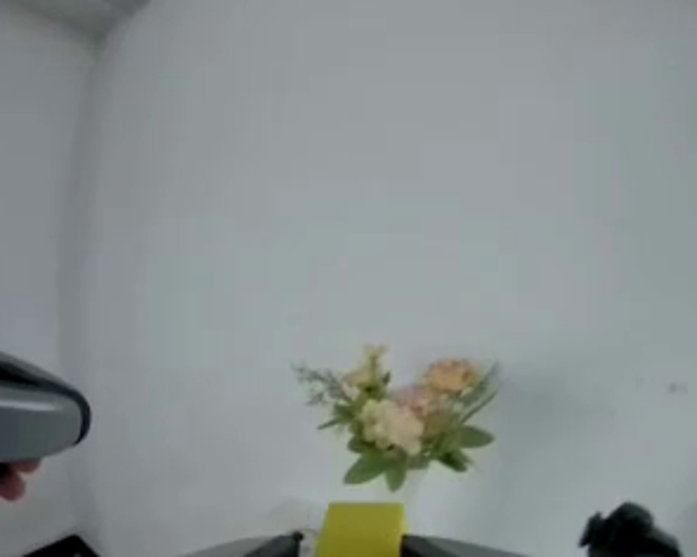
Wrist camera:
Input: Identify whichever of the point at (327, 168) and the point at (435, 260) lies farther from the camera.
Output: point at (327, 168)
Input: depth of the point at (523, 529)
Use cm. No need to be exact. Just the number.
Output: 38
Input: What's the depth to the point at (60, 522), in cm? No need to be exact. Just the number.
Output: 91
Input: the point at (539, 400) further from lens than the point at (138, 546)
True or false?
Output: False.
